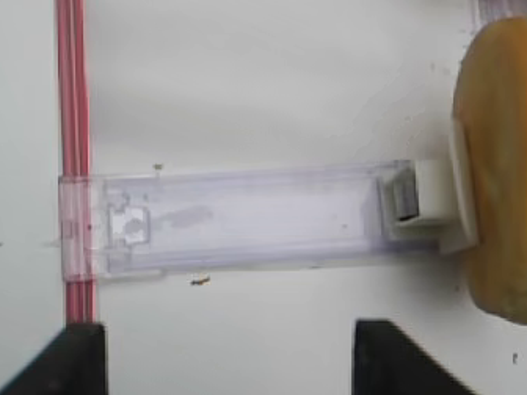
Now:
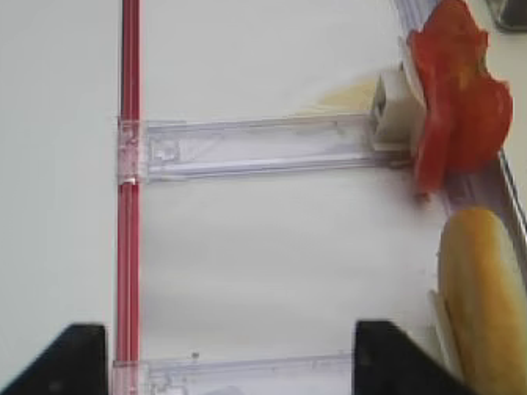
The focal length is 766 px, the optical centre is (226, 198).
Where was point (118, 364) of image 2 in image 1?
[66, 179]
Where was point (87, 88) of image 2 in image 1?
out of view
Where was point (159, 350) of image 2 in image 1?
[113, 159]
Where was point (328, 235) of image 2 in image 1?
[321, 16]
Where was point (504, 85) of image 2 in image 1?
out of view
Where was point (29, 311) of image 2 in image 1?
out of view
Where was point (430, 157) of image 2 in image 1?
out of view
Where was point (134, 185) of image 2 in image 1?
out of view
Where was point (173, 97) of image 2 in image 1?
out of view
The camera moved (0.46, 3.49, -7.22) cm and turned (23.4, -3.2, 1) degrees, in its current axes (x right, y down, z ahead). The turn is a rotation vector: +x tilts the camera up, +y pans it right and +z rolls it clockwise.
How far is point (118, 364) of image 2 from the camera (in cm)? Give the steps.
Same point in image 1: (66, 179)
Lens distortion: small
With the camera's turn undone = (66, 179) rotated by (-23.4, 3.2, -1) degrees = (103, 508)
Parallax in y = 508 - 364 = 144 px
Pixels from centre = 508 - 198 = 310 px
Depth = (focal length · move down - pixels from centre · move ahead) / parallax = (766 · 3.49 - 310 · (-7.22)) / 144 = (2673.34 - (-2238.2)) / 144 = 4911.54 / 144 = 34.1 cm
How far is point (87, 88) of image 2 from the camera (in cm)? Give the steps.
Same point in image 1: out of view, so can't triangulate
Estimated depth ≈ 43.3 cm
